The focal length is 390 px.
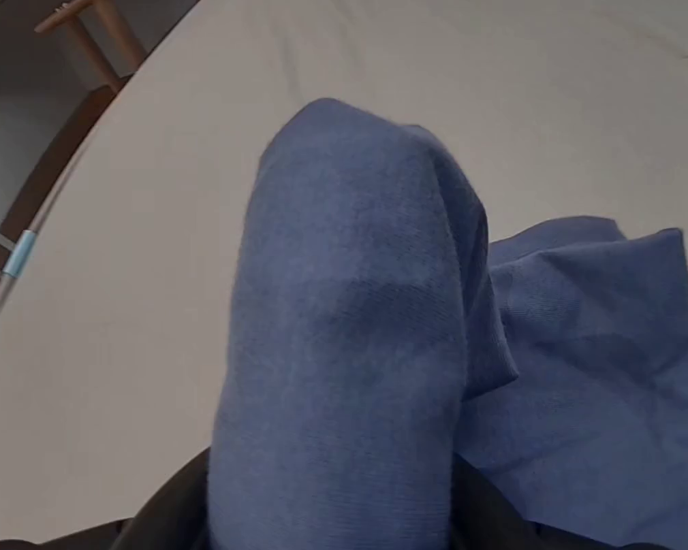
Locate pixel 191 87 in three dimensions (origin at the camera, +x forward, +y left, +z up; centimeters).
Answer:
(34.6, 15.6, 19.2)

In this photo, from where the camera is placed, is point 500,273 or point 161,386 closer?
point 500,273

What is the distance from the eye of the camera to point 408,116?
0.797ft

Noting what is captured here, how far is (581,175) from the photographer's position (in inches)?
7.49

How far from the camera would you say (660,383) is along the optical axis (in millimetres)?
124

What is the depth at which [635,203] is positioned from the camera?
0.568 feet

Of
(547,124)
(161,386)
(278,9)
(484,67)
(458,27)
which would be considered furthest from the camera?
(278,9)

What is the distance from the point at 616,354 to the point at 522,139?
13.9 centimetres

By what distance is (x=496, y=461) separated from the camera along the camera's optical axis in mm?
127

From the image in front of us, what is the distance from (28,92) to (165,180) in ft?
5.36

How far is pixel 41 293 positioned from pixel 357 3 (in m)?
0.43

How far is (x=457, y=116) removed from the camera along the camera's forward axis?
234 mm

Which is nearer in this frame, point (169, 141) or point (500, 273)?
point (500, 273)

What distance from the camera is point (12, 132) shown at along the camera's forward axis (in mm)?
1116

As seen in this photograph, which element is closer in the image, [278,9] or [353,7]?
[353,7]

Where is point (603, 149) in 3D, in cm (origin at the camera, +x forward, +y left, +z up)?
(19.5, -16.0, 7.5)

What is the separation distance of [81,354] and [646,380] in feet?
1.01

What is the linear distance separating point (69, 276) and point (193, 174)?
127 mm

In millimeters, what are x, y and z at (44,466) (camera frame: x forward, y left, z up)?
(176, 186, -124)

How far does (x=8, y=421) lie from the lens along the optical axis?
0.20 metres

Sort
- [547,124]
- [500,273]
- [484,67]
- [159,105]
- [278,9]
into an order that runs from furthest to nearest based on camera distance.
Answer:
[278,9] > [159,105] > [484,67] > [547,124] > [500,273]

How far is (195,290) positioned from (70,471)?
0.14 meters

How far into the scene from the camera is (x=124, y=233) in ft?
0.84
